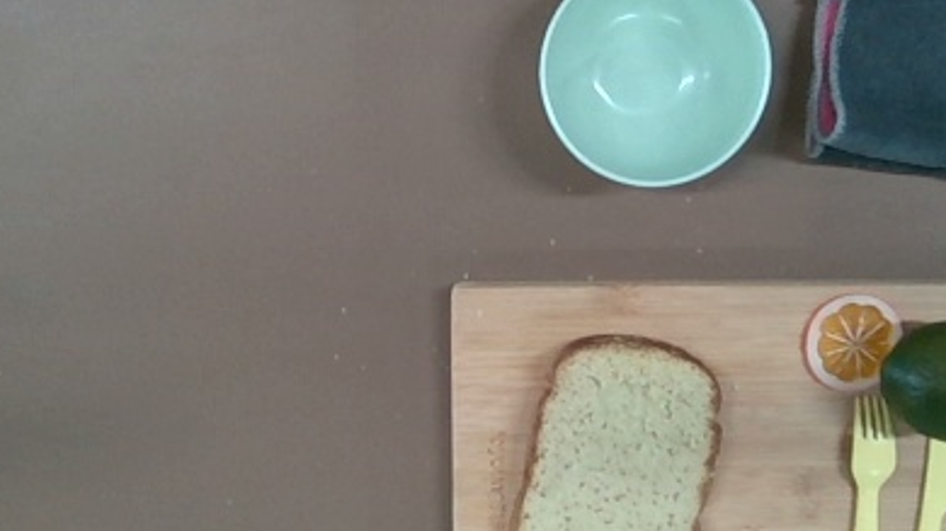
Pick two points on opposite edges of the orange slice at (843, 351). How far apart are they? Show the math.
True size ≈ 5.6 cm
Endpoints: (828, 384), (869, 296)
Size in the image = √((869 - 828)² + (384 - 296)²) = 97 px
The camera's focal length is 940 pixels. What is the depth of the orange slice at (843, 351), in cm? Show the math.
Depth = focal length · true size / size in the image = 940 · 5.6 / 97 = 54.3 cm
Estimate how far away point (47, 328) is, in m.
0.563
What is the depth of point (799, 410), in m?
0.553
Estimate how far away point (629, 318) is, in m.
0.547
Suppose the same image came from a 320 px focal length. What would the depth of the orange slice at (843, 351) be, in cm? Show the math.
Depth = focal length · true size / size in the image = 320 · 5.6 / 97 = 18.5 cm
